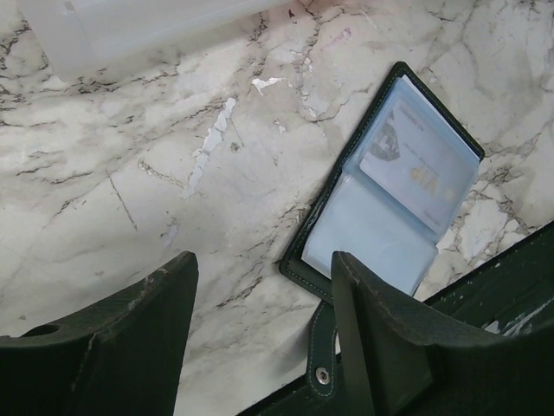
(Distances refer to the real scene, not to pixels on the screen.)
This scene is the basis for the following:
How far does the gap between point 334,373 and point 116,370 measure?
170 mm

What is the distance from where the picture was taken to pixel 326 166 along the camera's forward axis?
0.231 m

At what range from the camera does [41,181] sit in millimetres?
170

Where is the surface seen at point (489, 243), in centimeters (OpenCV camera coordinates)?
(17.3, 2.9, 30.0)

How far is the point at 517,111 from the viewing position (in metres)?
0.304

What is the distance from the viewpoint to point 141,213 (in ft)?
0.617

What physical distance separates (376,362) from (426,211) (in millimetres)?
192

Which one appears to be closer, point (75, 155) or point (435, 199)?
point (75, 155)

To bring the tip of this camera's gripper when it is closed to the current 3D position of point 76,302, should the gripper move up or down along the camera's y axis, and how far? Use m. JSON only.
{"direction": "down", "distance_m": 0.024}

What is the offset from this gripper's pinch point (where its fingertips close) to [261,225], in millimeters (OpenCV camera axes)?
(-4, -10, 67)

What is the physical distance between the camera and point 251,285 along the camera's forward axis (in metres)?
0.215

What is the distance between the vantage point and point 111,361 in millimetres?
72

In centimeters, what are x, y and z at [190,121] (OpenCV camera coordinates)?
(-4.5, -4.5, 19.5)

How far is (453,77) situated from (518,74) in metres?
0.076

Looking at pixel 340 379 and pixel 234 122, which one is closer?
pixel 234 122

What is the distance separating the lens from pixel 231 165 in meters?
0.206

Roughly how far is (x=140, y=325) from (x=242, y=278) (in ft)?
0.417

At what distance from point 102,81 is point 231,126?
65 mm

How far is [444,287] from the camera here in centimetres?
28.2

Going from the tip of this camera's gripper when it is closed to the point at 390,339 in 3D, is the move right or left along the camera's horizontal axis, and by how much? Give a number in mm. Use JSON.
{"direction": "right", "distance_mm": 27}

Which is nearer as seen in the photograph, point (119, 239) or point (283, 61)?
point (119, 239)

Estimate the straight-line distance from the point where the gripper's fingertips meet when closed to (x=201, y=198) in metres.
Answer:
0.067

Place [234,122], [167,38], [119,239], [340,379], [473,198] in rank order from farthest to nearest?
[473,198] → [340,379] → [234,122] → [119,239] → [167,38]

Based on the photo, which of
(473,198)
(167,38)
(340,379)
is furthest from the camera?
(473,198)

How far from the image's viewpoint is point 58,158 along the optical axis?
0.172m

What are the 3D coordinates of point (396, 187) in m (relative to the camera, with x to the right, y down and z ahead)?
(0.078, -0.013, 0.243)

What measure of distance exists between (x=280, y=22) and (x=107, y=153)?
119 millimetres
